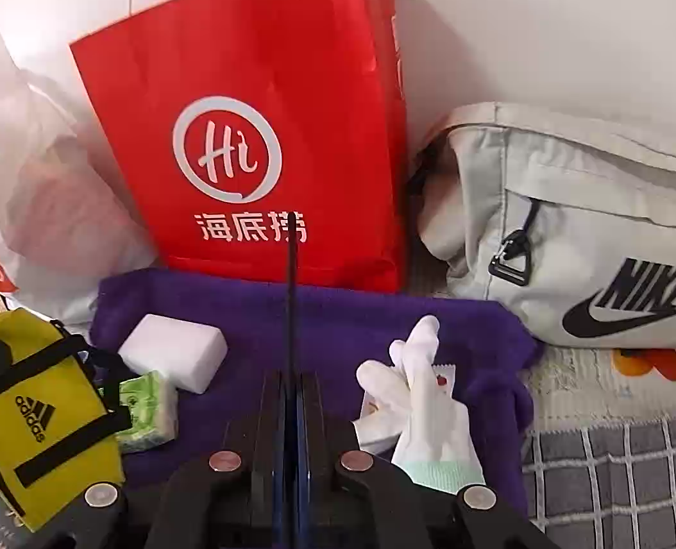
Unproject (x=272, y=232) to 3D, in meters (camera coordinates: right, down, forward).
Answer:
(-0.050, -0.033, 0.303)

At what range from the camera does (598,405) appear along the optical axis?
0.244 metres

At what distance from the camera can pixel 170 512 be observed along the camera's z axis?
0.190 feet

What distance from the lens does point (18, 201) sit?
0.252 metres

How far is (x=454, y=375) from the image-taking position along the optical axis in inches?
10.50

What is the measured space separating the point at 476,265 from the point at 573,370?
12.1 cm

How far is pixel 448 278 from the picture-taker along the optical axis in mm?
349

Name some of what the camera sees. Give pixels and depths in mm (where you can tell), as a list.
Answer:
- thin black strap [292,295]
- grey Nike bag [603,231]: 227 mm

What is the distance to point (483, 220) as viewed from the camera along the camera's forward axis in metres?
0.277

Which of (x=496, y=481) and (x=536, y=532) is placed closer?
(x=536, y=532)

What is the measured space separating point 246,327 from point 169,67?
21.9 centimetres

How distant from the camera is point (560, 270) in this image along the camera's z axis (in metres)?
0.250

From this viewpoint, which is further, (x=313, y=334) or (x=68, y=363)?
(x=313, y=334)

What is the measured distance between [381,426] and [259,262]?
0.170m

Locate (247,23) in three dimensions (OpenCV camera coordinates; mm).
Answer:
(-50, -152, 199)

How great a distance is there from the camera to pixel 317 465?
0.079 meters

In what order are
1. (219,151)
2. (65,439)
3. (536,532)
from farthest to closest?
(219,151) → (65,439) → (536,532)

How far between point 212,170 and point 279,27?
11.9cm
